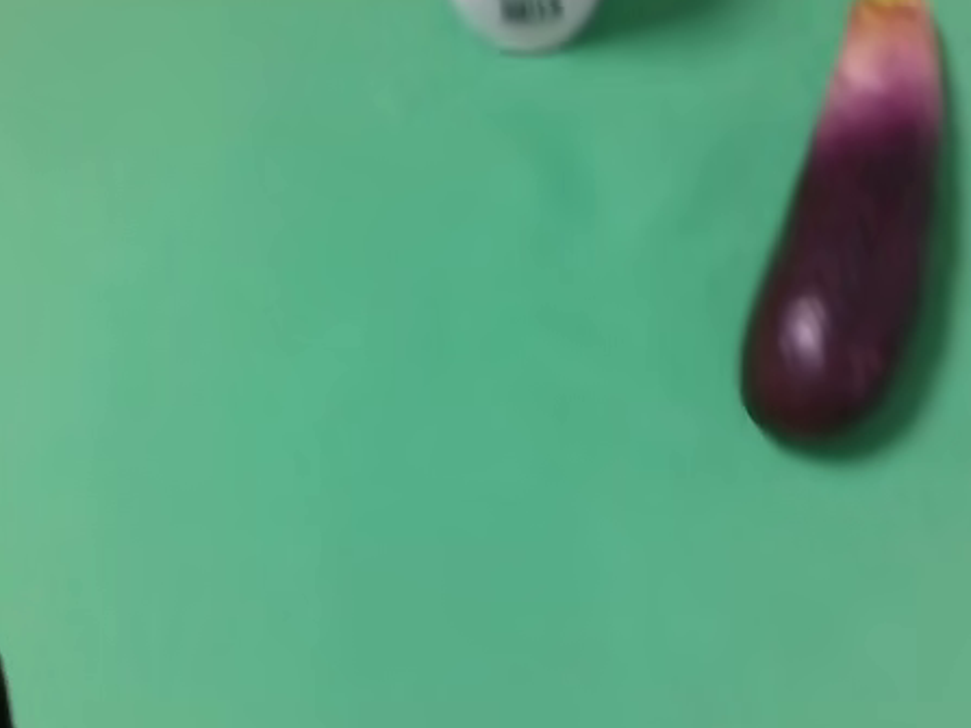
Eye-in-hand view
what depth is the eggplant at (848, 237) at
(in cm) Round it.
around 34cm
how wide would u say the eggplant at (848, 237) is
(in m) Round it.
around 0.04m
